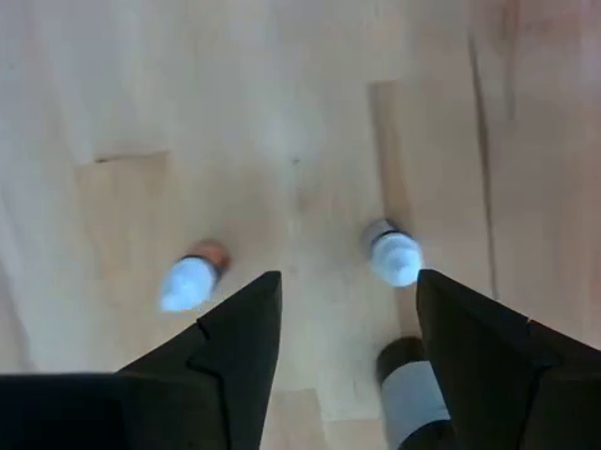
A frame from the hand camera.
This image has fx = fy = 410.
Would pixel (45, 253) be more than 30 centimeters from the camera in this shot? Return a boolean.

false

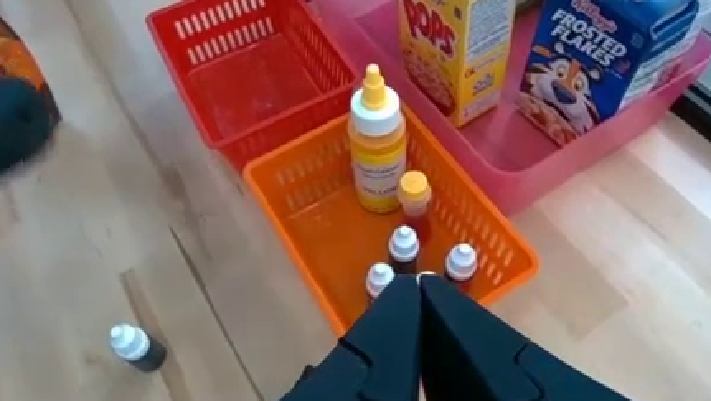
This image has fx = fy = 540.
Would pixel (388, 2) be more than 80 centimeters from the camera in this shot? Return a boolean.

false

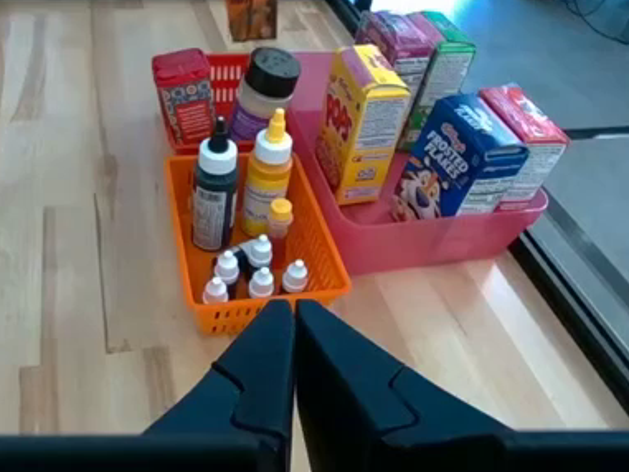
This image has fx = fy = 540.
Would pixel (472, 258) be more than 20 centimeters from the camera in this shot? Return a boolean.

true

